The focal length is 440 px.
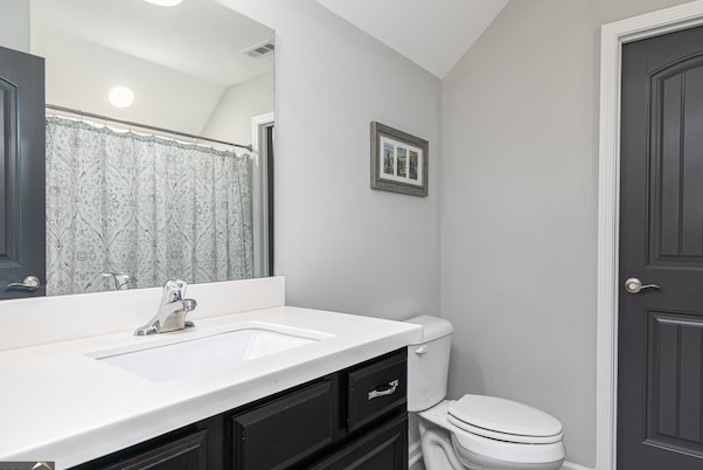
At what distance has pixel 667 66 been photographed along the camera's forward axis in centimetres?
187

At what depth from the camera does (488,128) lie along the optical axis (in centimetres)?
232

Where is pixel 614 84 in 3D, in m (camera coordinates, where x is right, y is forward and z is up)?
(1.17, 1.93, 0.67)

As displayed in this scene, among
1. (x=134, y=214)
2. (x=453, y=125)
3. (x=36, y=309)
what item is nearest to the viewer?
(x=36, y=309)

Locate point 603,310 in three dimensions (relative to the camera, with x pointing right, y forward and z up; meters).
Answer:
(1.14, 1.96, -0.34)

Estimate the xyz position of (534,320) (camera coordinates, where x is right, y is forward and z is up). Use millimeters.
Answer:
(916, 2177, -430)

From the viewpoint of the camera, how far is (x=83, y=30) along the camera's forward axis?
3.53 feet

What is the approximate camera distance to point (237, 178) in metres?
1.45

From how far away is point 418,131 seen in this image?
228 cm

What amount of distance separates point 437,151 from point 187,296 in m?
1.68

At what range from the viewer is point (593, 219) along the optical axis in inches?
79.2

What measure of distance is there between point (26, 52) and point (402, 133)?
150 centimetres

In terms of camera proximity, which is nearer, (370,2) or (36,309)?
(36,309)

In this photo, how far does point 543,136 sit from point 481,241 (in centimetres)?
61

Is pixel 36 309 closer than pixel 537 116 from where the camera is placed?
Yes

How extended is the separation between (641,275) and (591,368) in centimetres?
48

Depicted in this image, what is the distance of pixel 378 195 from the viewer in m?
2.01

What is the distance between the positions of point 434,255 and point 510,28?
4.08 ft

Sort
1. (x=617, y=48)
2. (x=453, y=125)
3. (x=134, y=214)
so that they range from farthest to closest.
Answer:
(x=453, y=125), (x=617, y=48), (x=134, y=214)

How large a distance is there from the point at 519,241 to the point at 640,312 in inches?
23.9

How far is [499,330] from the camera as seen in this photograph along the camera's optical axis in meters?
2.29

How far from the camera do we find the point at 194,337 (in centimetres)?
108
